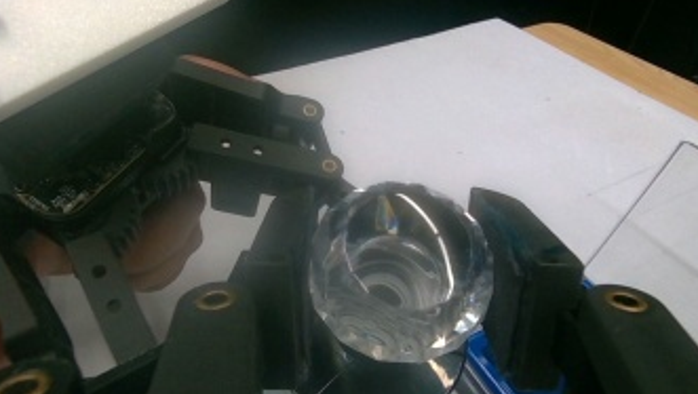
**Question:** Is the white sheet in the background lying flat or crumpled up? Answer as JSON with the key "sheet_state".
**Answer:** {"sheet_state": "flat"}

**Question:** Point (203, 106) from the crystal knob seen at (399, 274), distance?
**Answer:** 3.6 inches

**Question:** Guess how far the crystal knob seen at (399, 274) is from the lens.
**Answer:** 3.5 inches

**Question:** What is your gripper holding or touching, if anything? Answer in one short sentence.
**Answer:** A clear, faceted glass ball or knob is between the gripper's jaws.

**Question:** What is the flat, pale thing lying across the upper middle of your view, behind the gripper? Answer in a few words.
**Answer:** A sheet of white paper

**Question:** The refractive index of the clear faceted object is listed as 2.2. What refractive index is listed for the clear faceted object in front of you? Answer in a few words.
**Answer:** 2.2

